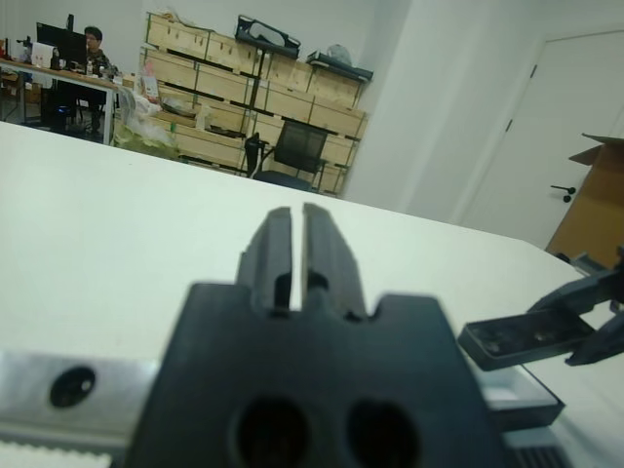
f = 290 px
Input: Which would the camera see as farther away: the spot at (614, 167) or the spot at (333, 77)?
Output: the spot at (333, 77)
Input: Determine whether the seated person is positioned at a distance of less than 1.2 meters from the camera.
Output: no
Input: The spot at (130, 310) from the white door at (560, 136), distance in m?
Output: 2.83 meters
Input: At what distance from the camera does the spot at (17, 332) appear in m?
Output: 0.17 meters
